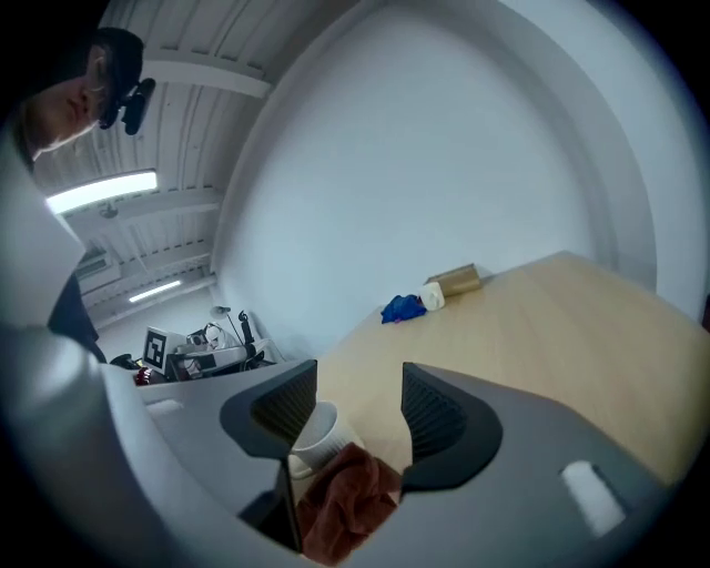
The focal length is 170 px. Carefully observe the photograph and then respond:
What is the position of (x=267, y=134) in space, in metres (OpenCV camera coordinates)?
(-0.784, -1.291, 1.084)

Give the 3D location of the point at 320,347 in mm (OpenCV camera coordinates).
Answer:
(-369, 660, 1580)

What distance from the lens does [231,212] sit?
6.170ft

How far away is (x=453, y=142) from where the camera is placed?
1.662 ft

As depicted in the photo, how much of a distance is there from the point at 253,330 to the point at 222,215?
6.641 ft

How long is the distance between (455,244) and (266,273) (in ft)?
5.856

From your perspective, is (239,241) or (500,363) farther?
(239,241)

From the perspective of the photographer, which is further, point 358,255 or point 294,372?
point 358,255

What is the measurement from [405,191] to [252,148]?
1671mm

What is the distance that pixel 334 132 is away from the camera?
77.7 cm

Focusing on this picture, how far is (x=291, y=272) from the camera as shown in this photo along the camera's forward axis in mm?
1446

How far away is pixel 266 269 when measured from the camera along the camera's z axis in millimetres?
1698

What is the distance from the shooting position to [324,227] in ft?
3.489

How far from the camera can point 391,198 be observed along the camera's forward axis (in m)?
0.751

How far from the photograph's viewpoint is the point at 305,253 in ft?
4.125

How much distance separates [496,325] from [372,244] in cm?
70.0

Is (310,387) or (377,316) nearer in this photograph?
(310,387)

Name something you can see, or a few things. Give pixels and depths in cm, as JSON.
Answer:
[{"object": "brown box", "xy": [452, 280], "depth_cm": 60.6}]
